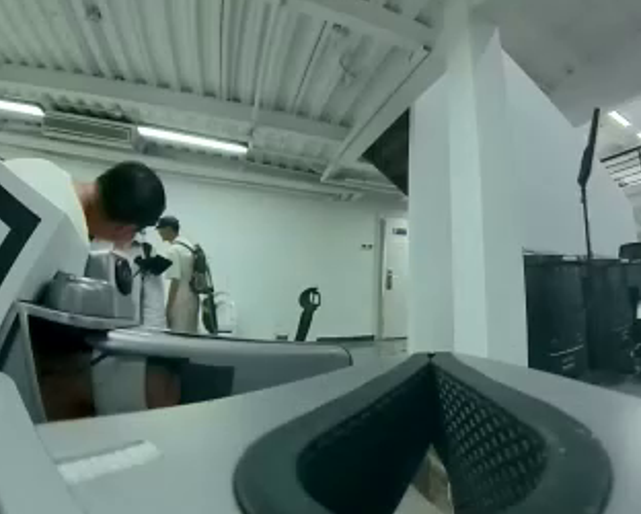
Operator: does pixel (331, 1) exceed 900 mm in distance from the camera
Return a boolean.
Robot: True
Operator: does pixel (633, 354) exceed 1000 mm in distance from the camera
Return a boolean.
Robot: True
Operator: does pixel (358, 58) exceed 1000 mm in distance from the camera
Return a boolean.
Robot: True
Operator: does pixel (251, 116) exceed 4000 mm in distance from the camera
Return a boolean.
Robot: False
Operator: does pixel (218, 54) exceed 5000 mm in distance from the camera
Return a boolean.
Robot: False
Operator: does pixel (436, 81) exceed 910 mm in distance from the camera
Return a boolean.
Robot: True
